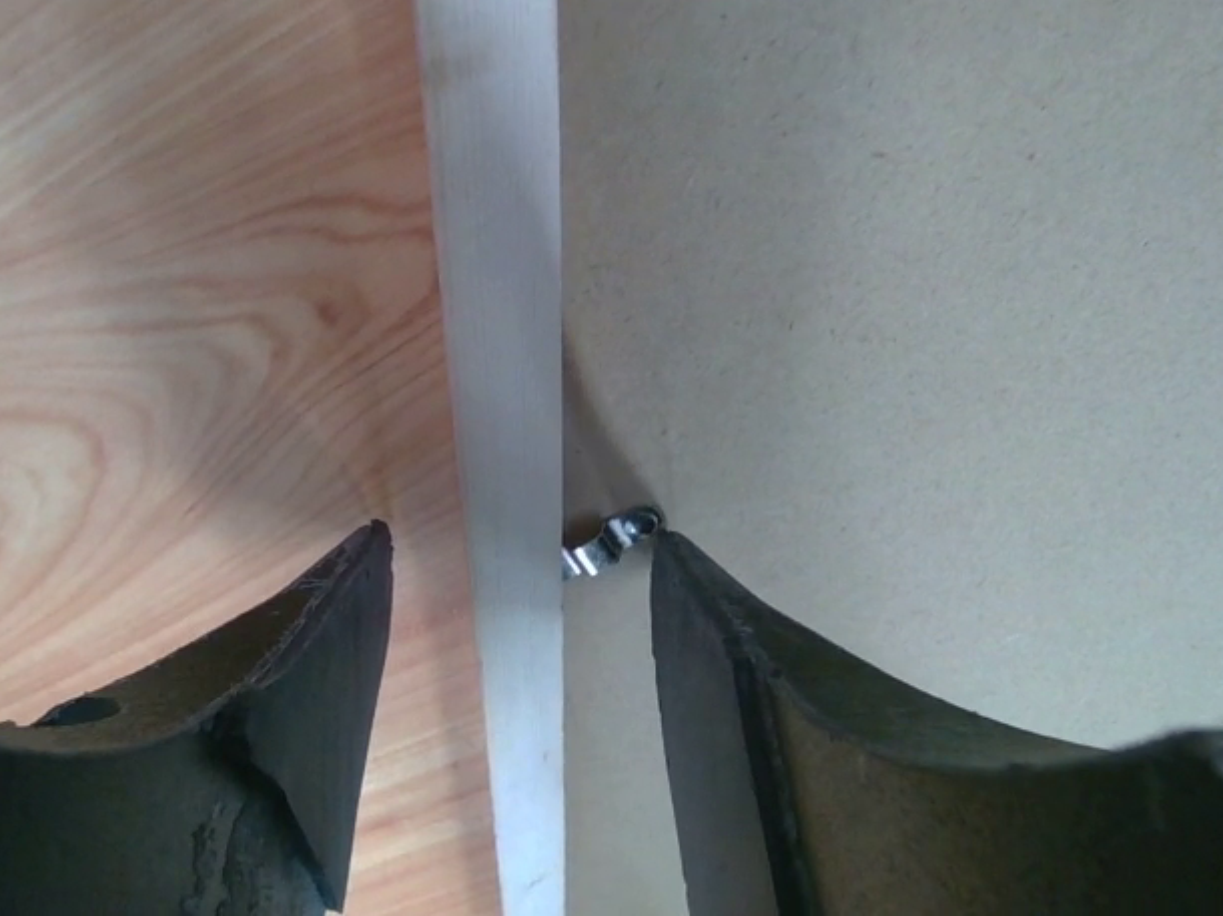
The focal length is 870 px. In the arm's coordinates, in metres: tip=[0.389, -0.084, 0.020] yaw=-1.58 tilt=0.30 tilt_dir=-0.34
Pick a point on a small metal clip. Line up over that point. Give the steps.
Small metal clip: at (638, 520)
Going straight down, the gripper lands at: (519, 544)
Error right in the image ≈ 0.022 m
Error up in the image ≈ 0.000 m
Image right, in the arm's axes = (cos(yaw), sin(yaw)) = (cos(-1.58), sin(-1.58)) = (-0.009, -1.000)
Image up, in the arm's axes = (-sin(yaw), cos(yaw)) = (1.000, -0.009)
Move = error right * image right + error up * image up = 0.022 * (-0.009, -1.000) + 0.000 * (1.000, -0.009) = (0.000, -0.022) m
New position = tip + move = (0.389, -0.084) + (0.000, -0.022) = (0.389, -0.106) m
Length of the move = sqrt(0.000^2 + (-0.022)^2) = 0.022 m
Lined up before moving (within 0.02 m)? 0.022 >= 0.02, so no
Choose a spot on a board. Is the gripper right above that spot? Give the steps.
Board: at (53, 365)
Going straight down, the gripper lands at: (519, 544)
Error right in the image ≈ -0.069 m
Error up in the image ≈ 0.034 m
Image right, in the arm's axes = (cos(yaw), sin(yaw)) = (cos(-1.58), sin(-1.58)) = (-0.009, -1.000)
Image up, in the arm's axes = (-sin(yaw), cos(yaw)) = (1.000, -0.009)
Move = error right * image right + error up * image up = -0.069 * (-0.009, -1.000) + 0.034 * (1.000, -0.009) = (0.035, 0.069) m
New position = tip + move = (0.389, -0.084) + (0.035, 0.069) = (0.424, -0.015) m
Length of the move = sqrt(0.035^2 + 0.069^2) = 0.077 m
Lined up (within 0.02 m)? 0.077 >= 0.02, so no
